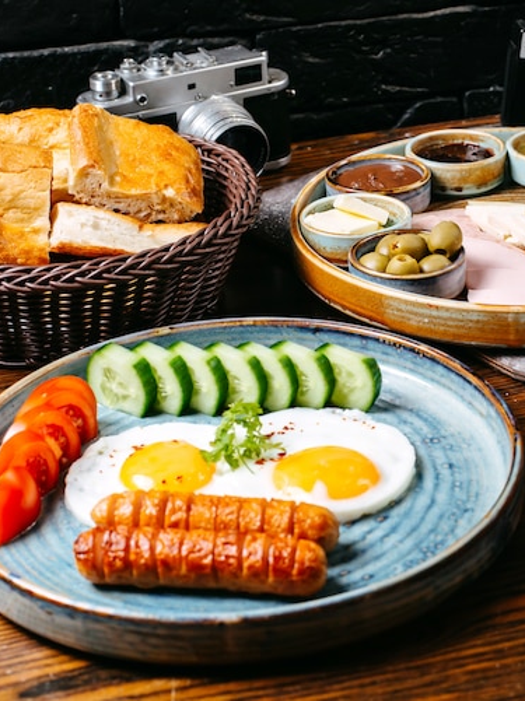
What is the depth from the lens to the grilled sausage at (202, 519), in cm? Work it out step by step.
Edges: (96, 503), (340, 528)
Actual size parallel to the image plane ≈ 34.7 cm
Size in the image = √((340 − 96)² + (528 − 503)²) = 245 px
Focal length ≈ 1060 px
Distance from the camera = focal length × actual size / size in the image = 1060 × 34.7 / 245 = 150.1 cm
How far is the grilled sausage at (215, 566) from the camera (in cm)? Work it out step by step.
Edges: (73, 553), (327, 567)
Actual size parallel to the image plane ≈ 34.5 cm
Size in the image = √((327 − 73)² + (567 − 553)²) = 254 px
Distance from the camera = focal length × actual size / size in the image = 1060 × 34.5 / 254 = 144.0 cm
